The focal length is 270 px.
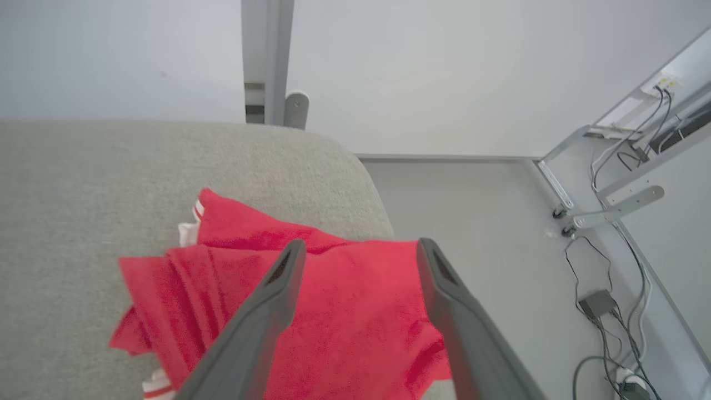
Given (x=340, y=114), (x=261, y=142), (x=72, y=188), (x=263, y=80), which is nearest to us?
(x=72, y=188)

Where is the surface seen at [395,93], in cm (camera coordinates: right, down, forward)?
(9.6, -24.7, 63.3)

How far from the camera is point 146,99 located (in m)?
0.38

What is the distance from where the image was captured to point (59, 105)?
0.34 meters

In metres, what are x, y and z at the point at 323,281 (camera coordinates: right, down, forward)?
(-0.022, 0.057, 0.193)

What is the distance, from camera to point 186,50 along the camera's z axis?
0.35 meters

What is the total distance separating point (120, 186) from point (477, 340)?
0.955ft

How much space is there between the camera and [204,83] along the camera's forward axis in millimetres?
394

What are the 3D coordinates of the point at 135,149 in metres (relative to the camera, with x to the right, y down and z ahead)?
(-0.210, -0.049, 0.260)

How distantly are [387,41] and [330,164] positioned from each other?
341mm

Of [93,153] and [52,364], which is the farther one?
[93,153]

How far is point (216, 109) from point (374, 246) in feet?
1.18

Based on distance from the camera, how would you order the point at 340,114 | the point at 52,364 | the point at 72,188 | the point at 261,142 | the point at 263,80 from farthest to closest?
the point at 340,114 → the point at 263,80 → the point at 261,142 → the point at 72,188 → the point at 52,364

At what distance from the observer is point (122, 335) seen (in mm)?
143

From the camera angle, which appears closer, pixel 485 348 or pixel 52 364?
pixel 485 348

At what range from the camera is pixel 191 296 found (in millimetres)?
157

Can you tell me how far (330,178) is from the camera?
0.33 m

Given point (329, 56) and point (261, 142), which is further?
point (329, 56)

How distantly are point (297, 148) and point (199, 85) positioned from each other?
7.66 inches

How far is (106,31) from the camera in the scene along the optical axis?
30.1cm

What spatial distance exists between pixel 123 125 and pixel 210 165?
0.328 ft

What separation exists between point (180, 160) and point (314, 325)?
0.21 metres

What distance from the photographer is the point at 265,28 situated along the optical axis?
0.45m
